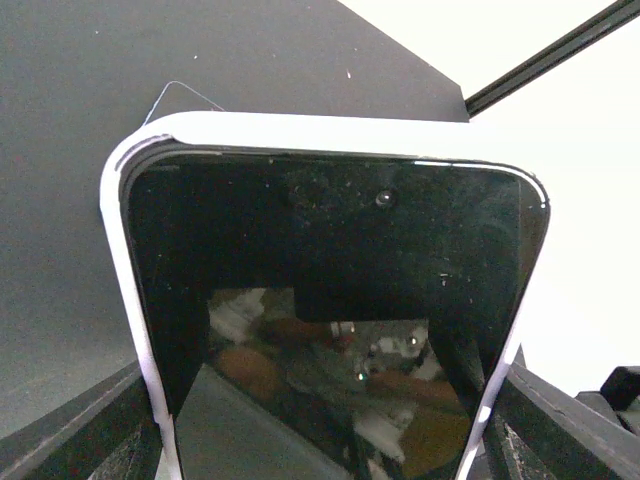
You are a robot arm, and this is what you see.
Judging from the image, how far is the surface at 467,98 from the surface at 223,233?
84 cm
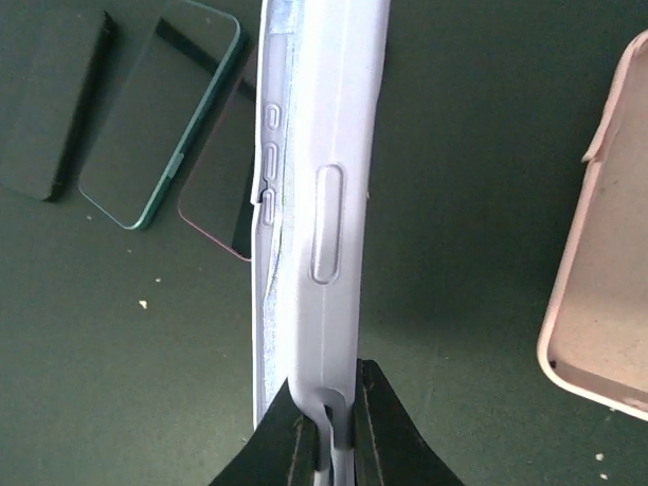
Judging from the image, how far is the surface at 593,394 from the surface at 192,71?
27 cm
